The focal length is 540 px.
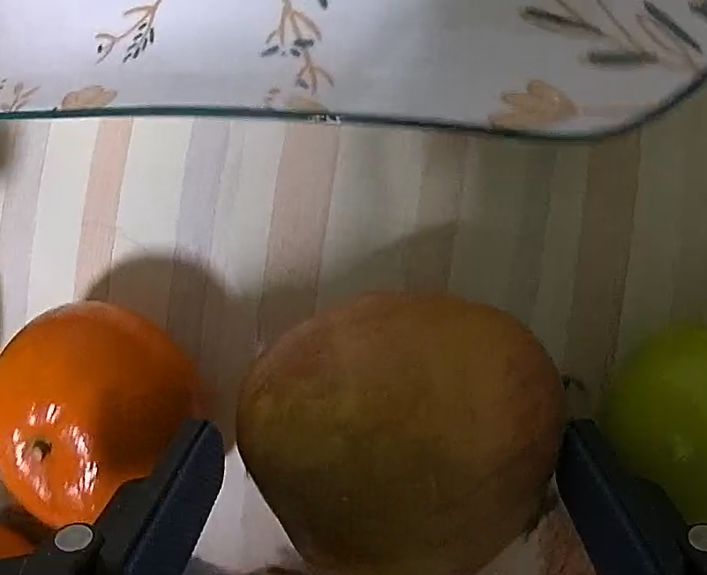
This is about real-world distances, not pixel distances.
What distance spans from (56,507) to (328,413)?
8.0 cm

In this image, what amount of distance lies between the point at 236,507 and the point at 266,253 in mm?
76

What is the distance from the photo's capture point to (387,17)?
0.132 metres

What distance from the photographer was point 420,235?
0.461ft

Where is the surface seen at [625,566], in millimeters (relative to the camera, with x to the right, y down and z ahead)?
(40, 42, 67)

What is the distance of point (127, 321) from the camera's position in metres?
0.127

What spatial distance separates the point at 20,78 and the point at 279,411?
0.134m

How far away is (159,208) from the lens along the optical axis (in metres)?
0.151

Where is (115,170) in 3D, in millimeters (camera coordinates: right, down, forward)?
(-73, -35, 153)

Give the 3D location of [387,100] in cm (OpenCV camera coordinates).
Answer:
(0.7, -4.2, 11.7)

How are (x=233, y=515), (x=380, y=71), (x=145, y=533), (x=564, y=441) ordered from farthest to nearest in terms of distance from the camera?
(x=233, y=515) → (x=380, y=71) → (x=564, y=441) → (x=145, y=533)

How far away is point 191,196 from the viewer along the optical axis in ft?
0.490

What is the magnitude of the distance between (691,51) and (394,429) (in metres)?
0.111

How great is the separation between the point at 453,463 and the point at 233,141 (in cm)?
10.6

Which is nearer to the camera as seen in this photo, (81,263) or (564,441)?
(564,441)

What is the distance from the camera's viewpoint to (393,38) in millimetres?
131

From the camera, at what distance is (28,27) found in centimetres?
14.7

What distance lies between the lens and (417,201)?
140 millimetres

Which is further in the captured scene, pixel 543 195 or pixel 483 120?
pixel 543 195

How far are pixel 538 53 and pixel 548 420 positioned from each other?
89 mm

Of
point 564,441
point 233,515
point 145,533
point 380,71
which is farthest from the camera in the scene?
point 233,515

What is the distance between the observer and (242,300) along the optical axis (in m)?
0.148

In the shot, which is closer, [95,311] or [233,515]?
[95,311]
